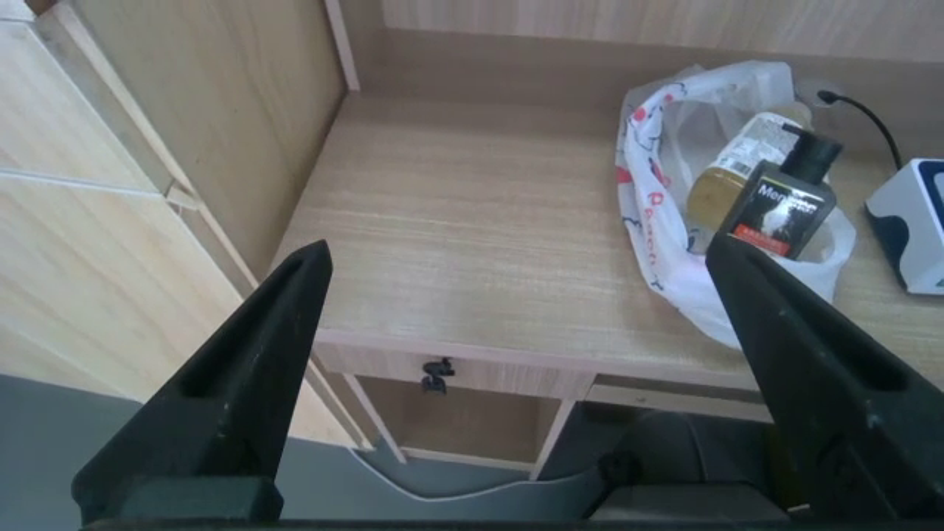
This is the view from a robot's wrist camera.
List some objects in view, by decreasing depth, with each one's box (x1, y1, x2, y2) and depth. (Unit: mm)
1. white plastic bag: [615, 62, 856, 348], 562 mm
2. wooden cabinet: [0, 0, 944, 476], 546 mm
3. yellowish plastic bottle: [686, 102, 811, 232], 462 mm
4. white electronic device: [866, 159, 944, 295], 452 mm
5. black Mentholatum bottle: [720, 124, 842, 260], 403 mm

